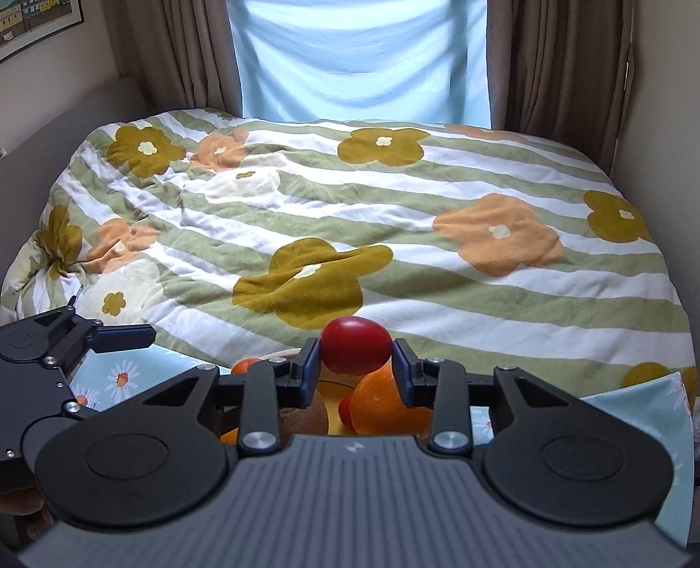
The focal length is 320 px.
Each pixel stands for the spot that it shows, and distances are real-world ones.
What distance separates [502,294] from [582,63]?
1015mm

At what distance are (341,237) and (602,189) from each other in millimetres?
793

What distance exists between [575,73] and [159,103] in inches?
71.93

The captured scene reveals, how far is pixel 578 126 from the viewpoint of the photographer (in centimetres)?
96.4

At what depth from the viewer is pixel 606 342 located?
1.386 ft

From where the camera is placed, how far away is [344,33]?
3.601 ft

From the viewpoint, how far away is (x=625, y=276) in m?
0.500

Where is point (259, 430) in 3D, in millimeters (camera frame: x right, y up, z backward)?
(-20, -34, -61)

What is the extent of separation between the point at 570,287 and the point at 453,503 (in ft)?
2.065

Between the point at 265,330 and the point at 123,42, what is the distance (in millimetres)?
1610

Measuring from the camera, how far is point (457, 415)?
0.066 m

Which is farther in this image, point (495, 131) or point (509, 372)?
point (495, 131)

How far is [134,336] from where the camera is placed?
0.631 feet

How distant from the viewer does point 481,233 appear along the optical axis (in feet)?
2.140

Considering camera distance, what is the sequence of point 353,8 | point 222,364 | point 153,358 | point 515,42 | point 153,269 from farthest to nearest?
point 353,8
point 515,42
point 153,269
point 222,364
point 153,358

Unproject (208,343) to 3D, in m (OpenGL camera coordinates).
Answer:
(-0.255, -0.132, -0.523)

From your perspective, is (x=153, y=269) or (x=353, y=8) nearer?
(x=153, y=269)

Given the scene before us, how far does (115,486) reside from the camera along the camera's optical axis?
3.5 cm

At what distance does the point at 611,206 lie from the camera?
67.6cm

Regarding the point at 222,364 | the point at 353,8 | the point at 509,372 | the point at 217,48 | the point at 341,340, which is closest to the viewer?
the point at 509,372

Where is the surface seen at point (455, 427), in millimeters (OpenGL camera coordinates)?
(22, -34, -61)

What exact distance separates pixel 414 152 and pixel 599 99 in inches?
32.49

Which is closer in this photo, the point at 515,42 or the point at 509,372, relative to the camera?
the point at 509,372
